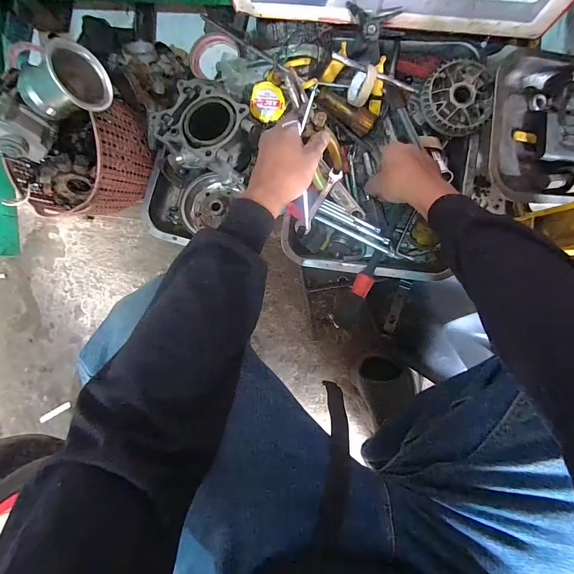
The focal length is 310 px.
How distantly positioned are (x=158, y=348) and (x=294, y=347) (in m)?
0.394

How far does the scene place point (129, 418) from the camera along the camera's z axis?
23.4 cm

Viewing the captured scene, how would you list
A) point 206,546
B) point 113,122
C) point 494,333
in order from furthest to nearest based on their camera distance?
point 113,122 → point 206,546 → point 494,333

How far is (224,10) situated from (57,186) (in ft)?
1.182

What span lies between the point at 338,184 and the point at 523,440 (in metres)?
0.359

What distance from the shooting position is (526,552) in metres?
0.290

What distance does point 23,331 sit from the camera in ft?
2.265

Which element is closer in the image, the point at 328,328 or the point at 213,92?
the point at 213,92

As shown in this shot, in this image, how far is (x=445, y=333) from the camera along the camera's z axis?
1.742 ft

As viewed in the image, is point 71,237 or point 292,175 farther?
point 71,237

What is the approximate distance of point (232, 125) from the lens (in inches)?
15.87

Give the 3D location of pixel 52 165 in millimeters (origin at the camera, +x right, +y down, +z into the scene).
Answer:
(-294, -155, 386)

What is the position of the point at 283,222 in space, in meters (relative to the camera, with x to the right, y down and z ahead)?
(-0.004, -0.100, 0.464)

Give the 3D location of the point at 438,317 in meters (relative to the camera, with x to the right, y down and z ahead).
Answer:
(0.258, 0.048, 0.534)

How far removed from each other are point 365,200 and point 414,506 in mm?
383

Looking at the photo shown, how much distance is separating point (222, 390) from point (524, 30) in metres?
0.541

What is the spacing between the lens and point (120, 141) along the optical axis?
417mm

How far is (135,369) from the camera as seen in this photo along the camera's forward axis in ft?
0.832

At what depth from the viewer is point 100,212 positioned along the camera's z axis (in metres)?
0.445

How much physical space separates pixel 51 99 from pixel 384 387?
2.078 feet

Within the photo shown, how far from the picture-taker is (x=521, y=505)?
0.284 m

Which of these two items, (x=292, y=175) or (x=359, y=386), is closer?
(x=292, y=175)

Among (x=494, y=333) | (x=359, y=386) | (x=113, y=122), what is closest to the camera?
(x=494, y=333)
